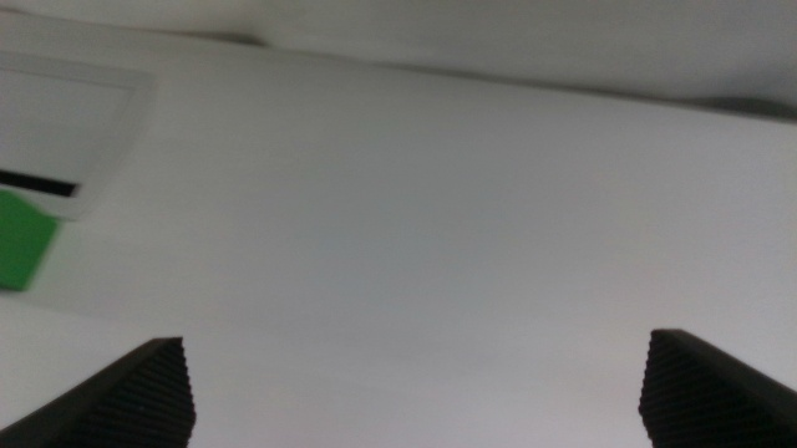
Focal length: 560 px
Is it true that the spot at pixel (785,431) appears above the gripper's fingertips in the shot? no
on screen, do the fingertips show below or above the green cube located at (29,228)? below
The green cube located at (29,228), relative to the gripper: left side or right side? left
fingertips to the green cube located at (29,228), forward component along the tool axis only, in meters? around 0.254 m
